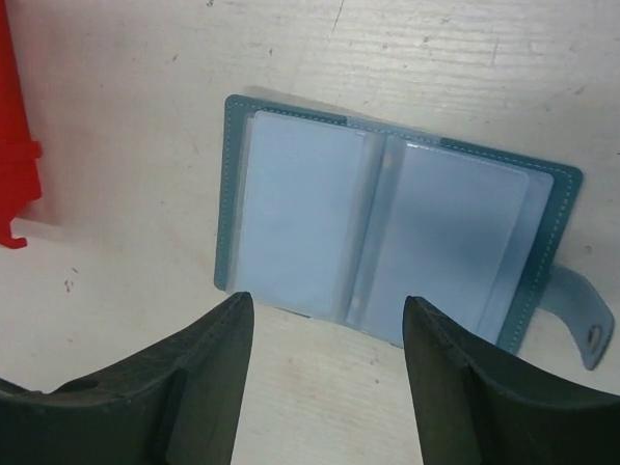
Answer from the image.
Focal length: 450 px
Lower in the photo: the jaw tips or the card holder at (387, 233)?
The jaw tips.

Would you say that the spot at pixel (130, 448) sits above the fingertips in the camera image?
Nope.

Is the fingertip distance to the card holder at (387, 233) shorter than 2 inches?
Nope.

